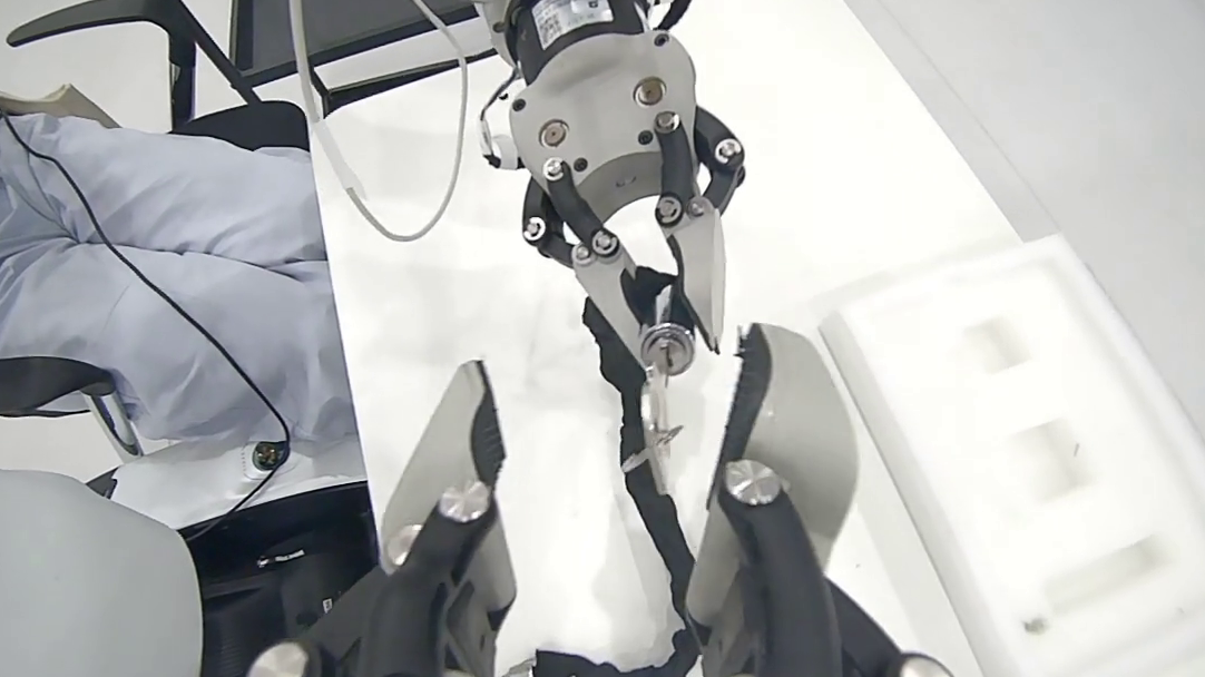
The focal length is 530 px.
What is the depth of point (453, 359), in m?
0.459
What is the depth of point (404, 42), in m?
1.351
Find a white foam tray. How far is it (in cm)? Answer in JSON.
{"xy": [1083, 532], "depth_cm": 35.6}
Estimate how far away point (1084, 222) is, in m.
1.058
